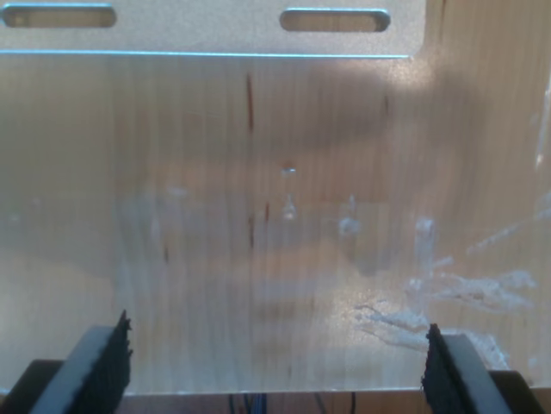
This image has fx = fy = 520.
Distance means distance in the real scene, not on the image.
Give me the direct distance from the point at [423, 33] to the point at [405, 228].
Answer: Approx. 2.4 inches.
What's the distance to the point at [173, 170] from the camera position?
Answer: Approx. 6.5 inches.
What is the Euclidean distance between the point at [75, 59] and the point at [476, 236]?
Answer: Approx. 5.5 inches.
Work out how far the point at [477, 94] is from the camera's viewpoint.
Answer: Approx. 6.5 inches.
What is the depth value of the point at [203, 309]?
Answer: Approx. 7.0 inches.
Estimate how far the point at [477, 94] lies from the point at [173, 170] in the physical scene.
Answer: Approx. 3.9 inches.
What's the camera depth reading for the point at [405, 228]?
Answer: Approx. 6.9 inches.
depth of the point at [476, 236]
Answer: Approx. 7.0 inches.
